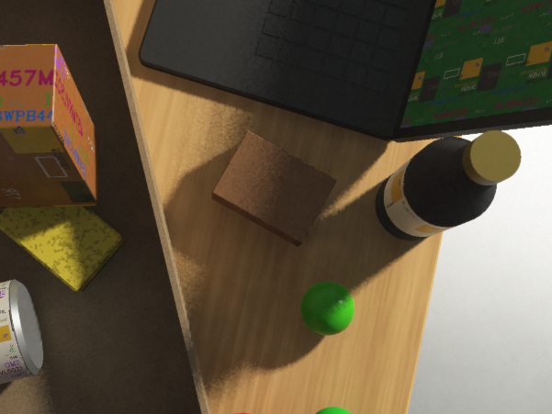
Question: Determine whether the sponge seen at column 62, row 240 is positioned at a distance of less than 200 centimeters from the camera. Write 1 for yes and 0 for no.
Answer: 1

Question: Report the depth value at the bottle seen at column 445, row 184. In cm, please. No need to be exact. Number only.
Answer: 57

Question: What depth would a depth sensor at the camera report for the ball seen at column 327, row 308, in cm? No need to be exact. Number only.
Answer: 69

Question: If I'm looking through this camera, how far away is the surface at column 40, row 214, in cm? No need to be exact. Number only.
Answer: 69

